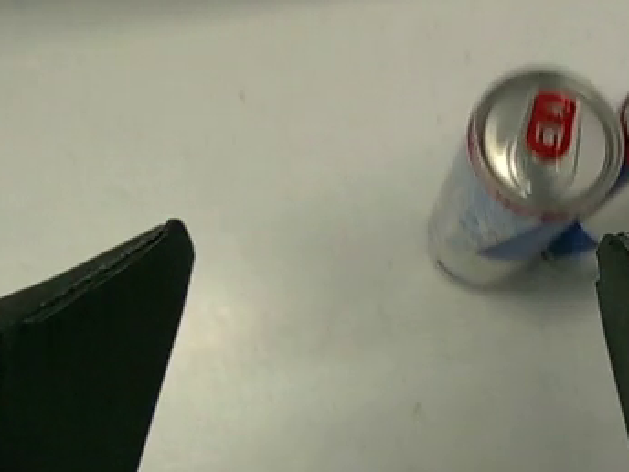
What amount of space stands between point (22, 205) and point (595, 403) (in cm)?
29.1

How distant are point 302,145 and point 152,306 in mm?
242

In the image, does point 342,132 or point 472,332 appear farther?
point 342,132

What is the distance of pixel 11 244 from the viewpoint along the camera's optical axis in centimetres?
36.4

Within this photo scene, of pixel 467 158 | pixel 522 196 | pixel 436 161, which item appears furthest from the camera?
pixel 436 161

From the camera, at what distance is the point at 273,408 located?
0.340 meters

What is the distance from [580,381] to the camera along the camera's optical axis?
33.5 cm

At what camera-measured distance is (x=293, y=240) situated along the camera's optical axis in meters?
0.359

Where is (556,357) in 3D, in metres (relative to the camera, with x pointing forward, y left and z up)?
(0.339, -0.117, -0.059)

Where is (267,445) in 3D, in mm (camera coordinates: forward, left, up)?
(336, 19, -93)

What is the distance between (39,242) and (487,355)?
0.722 feet

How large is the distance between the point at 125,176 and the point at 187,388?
10.8cm

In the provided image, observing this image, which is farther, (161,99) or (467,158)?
(161,99)

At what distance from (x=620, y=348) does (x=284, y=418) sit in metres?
0.228

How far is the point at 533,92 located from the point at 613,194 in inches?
2.04

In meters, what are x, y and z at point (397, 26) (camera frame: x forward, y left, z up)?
(0.386, -0.046, 0.116)

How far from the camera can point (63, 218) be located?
366 mm

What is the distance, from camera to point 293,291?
1.156 ft

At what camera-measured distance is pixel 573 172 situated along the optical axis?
22.5 centimetres

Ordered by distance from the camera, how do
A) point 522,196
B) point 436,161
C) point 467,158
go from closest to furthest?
point 522,196, point 467,158, point 436,161

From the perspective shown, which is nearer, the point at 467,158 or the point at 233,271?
the point at 467,158

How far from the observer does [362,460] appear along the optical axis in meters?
0.332

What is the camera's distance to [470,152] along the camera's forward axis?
0.765 ft
